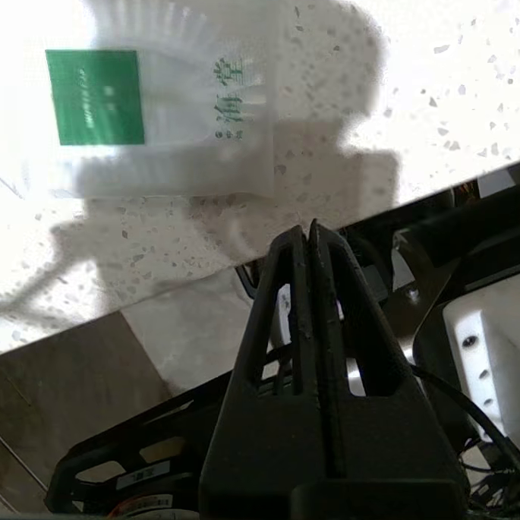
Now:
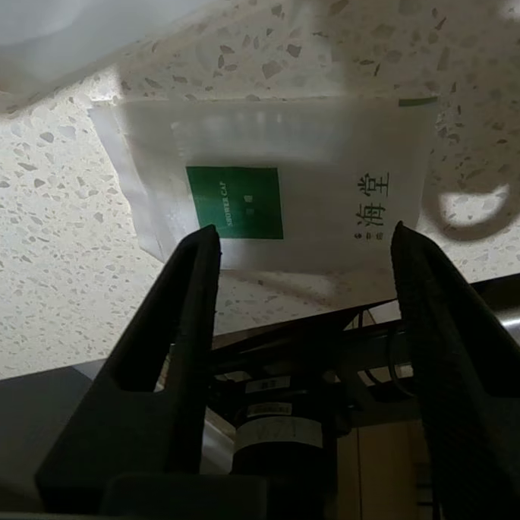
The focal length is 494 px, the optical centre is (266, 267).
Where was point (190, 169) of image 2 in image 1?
[50, 53]
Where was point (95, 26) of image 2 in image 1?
out of view
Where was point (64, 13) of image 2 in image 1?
out of view
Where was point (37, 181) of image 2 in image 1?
out of view
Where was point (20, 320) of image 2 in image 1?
out of view
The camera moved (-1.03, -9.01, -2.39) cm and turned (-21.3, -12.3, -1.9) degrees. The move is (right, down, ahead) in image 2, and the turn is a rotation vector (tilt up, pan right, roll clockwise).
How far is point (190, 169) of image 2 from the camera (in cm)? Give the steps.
In image 1: (50, 53)
Lens distortion: small
With the camera's turn undone = (50, 53) rotated by (21.3, 12.3, 1.9) degrees = (139, -199)
Disparity in y = -199 - 169 = -368 px
Pixels from centre = -199 - 267 = -466 px
Depth = (focal length * move down - pixels from centre * move ahead) / disparity = (494 * (-9.01) - (-466) * (-2.39)) / (-368) = (-4450.94 - 1113.74) / (-368) = -5564.68 / (-368) = 15.1 cm
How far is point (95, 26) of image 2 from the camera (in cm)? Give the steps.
In image 1: out of view, so can't triangulate
Estimated depth: about 13.3 cm
